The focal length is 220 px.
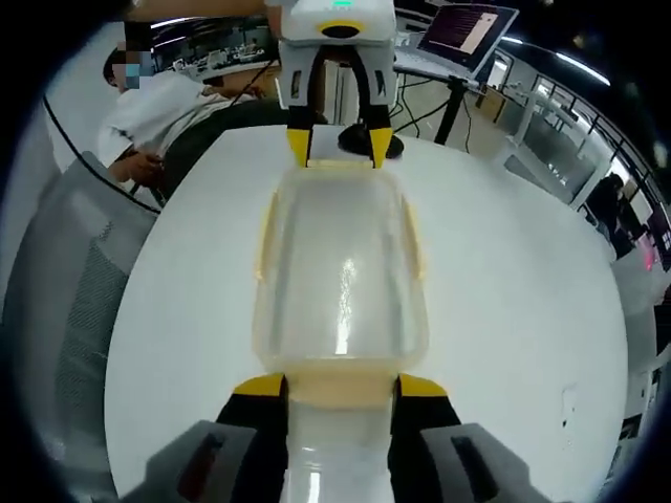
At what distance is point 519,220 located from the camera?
265mm

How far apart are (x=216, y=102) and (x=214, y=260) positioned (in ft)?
2.593

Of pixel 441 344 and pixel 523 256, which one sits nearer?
pixel 441 344

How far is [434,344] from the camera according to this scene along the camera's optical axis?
0.173 metres

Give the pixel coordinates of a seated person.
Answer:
(158, 110)

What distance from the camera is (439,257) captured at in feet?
0.714

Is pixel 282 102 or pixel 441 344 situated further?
pixel 441 344

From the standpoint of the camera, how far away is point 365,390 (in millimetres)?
102

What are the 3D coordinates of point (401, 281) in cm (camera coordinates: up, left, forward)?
(-1.3, -6.0, 20.0)

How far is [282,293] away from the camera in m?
0.189

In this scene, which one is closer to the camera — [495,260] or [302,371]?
[302,371]

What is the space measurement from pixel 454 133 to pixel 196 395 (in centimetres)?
267.6

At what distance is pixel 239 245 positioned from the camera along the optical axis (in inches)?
8.34

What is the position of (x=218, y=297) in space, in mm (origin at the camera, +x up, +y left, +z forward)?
(-28, 110, 184)

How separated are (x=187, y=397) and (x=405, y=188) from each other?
0.337 m

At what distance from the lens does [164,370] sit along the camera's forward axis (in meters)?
0.143

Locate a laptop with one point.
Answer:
(466, 29)

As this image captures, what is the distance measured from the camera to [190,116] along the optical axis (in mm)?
517

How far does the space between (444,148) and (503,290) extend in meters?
0.292
